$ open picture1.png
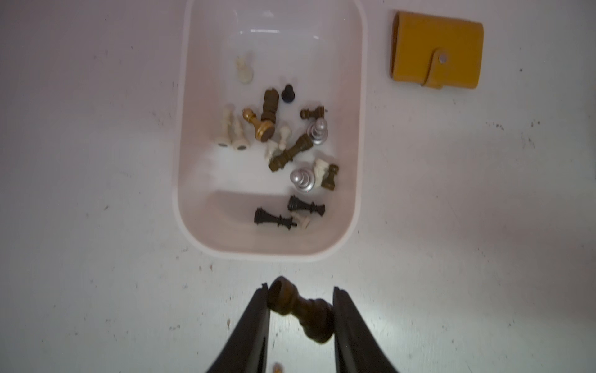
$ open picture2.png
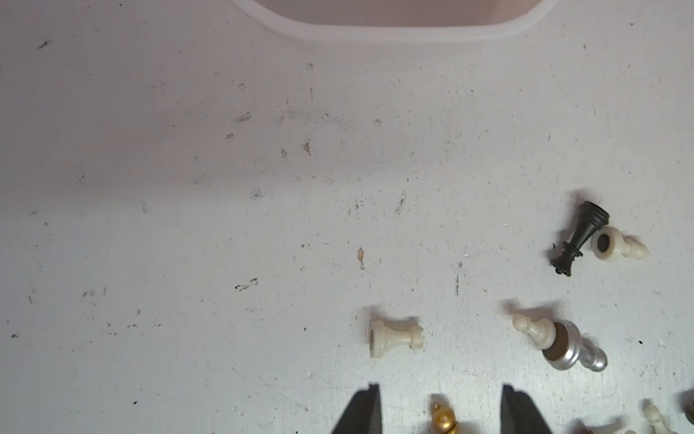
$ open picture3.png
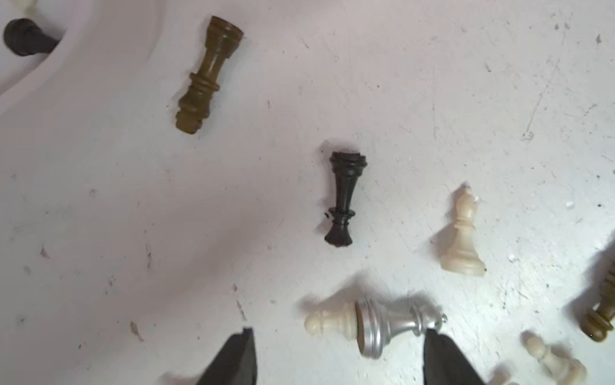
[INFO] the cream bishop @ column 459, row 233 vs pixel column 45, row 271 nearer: cream bishop @ column 459, row 233
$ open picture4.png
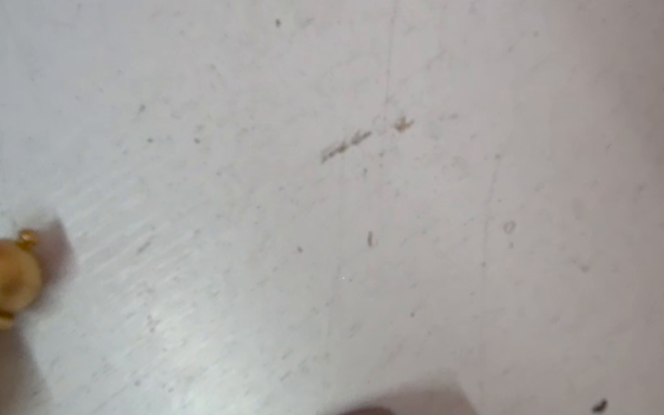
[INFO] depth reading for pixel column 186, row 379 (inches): 4.2
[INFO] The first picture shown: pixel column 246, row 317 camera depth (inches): 2.9
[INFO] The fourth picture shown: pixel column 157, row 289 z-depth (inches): 4.3
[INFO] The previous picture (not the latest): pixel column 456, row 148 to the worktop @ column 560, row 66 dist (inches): 2.4
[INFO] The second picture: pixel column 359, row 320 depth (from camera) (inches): 9.3
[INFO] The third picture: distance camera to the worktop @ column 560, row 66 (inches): 6.9
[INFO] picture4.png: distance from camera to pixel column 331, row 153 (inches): 4.1
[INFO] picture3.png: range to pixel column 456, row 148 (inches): 7.3
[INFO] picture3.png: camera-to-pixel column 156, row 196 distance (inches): 8.2
